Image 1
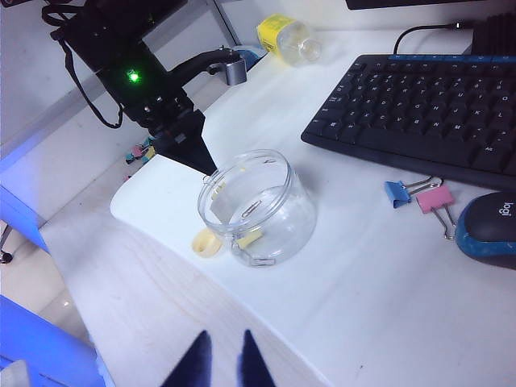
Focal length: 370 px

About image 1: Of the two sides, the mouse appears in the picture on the right.
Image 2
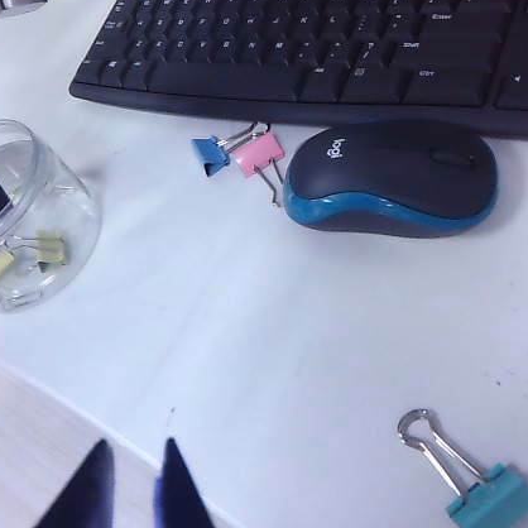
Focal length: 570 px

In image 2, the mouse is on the right.
